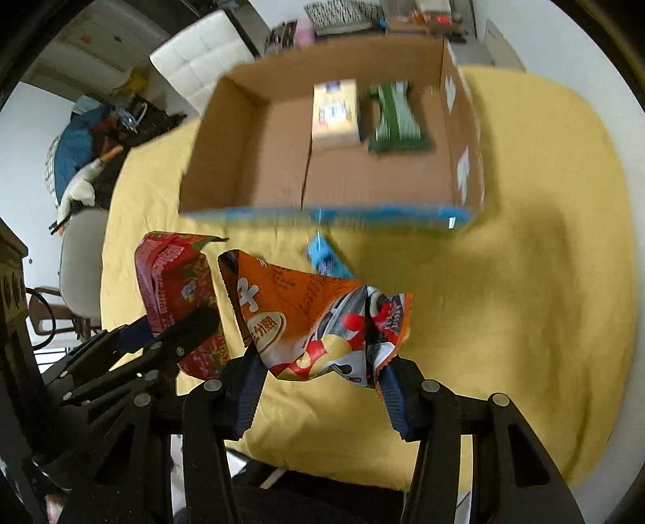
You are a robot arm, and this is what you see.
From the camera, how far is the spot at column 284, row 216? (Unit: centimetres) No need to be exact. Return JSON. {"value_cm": 28}
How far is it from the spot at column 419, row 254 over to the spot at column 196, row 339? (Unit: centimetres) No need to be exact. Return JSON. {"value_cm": 25}
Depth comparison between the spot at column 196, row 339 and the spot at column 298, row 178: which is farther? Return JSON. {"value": "spot at column 298, row 178"}
